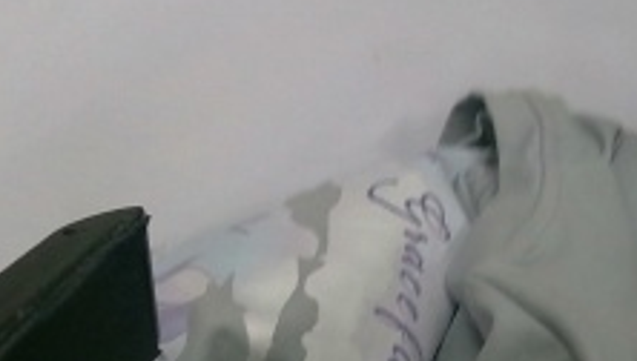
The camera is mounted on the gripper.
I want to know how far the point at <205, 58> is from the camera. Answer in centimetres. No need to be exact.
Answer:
31 cm.
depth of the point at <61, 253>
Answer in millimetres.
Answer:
Estimated at 79 mm.
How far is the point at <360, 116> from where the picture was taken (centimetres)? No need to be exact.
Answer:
Estimated at 30 cm.
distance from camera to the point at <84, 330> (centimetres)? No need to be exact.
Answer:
It's about 7 cm away.
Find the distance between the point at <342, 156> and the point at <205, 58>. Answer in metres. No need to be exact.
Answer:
It's about 0.09 m.
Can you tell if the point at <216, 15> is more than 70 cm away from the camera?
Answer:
no
